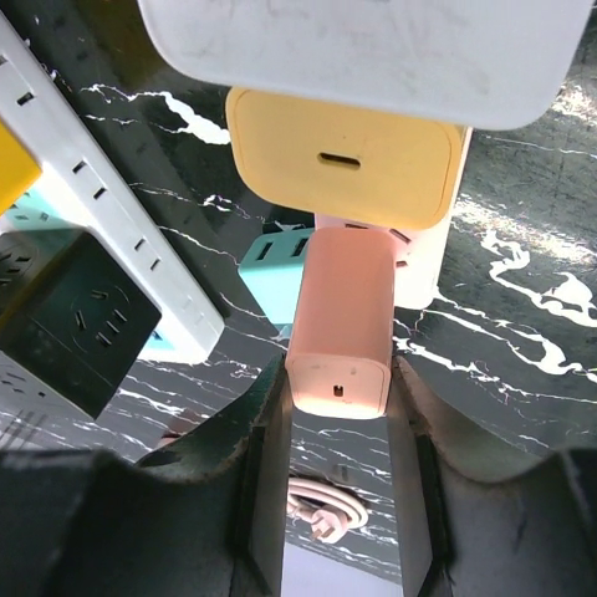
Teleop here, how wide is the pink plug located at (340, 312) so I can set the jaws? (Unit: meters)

0.027 meters

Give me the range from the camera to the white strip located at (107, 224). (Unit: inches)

8.1 inches

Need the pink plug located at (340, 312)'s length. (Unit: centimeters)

5.7 centimeters

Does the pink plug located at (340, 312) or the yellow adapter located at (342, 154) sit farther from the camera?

The pink plug

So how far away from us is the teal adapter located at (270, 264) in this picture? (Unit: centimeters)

19.6 centimeters

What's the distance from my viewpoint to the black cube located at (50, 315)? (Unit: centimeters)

18.4 centimeters

